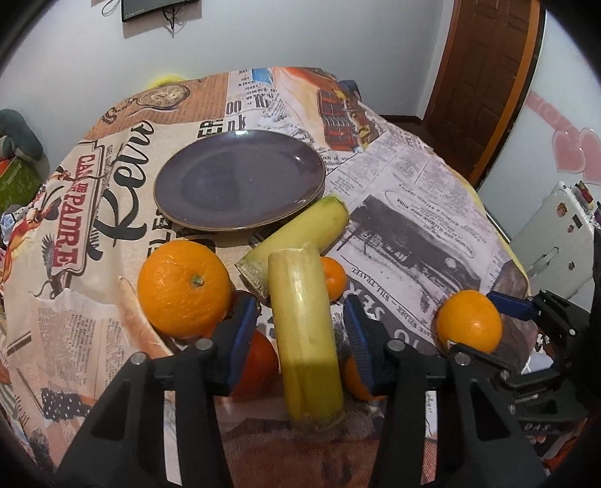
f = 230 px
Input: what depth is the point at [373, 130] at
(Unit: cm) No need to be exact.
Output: Roughly 35 cm.
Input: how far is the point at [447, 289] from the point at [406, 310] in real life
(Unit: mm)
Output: 56 mm or so.
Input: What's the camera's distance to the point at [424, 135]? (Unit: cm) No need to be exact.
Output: The depth is 173 cm.
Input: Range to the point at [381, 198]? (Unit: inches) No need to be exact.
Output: Estimated at 10 in.
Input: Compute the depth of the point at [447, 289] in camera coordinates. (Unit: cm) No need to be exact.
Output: That's 19 cm.
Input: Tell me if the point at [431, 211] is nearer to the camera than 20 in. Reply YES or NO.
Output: YES.
